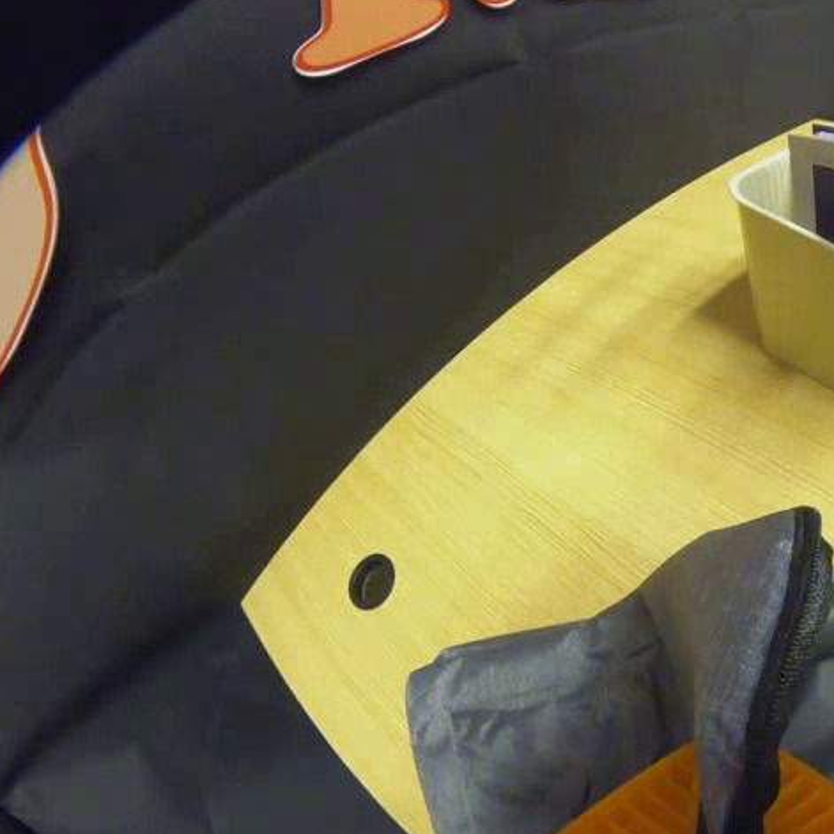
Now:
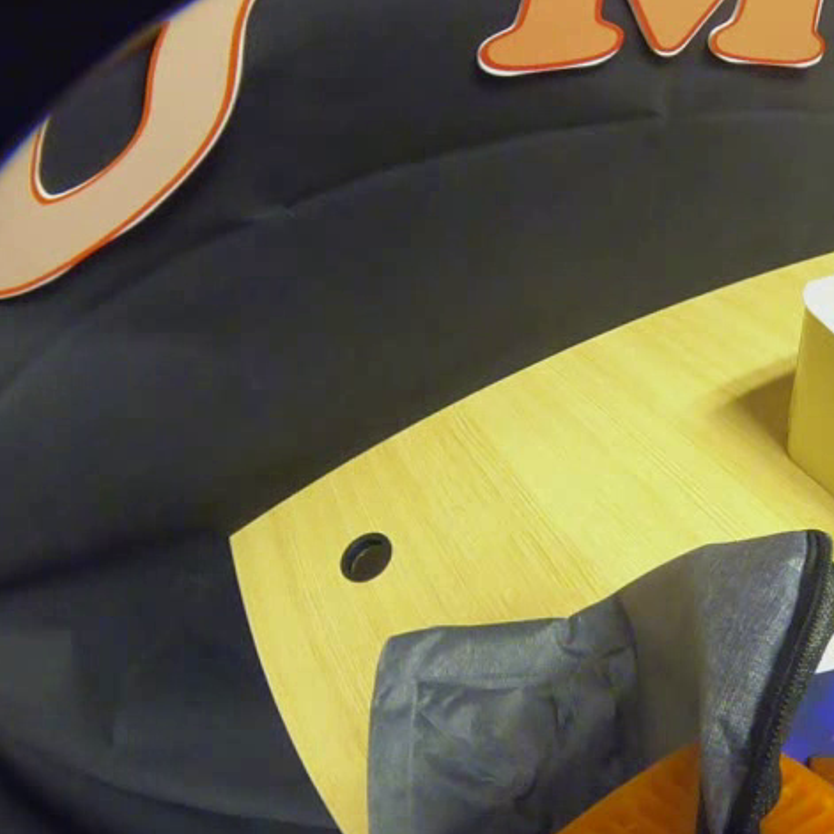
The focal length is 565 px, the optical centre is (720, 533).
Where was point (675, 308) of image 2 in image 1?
[603, 242]
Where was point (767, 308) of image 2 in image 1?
[703, 215]
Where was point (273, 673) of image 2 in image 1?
[323, 723]
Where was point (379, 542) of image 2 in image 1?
[380, 563]
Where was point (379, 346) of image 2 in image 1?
[311, 366]
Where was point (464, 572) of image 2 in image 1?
[472, 569]
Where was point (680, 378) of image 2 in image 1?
[633, 305]
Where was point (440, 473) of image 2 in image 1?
[416, 473]
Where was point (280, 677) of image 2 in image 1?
[330, 725]
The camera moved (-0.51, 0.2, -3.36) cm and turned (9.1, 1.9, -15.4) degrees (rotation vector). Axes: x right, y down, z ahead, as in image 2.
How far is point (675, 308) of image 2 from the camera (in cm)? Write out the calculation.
In image 1: (603, 242)
Lens distortion: too large to triangulate
Depth ≈ 68.3 cm
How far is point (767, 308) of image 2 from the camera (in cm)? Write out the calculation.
In image 1: (703, 215)
Lens distortion: too large to triangulate
Depth ≈ 69.7 cm
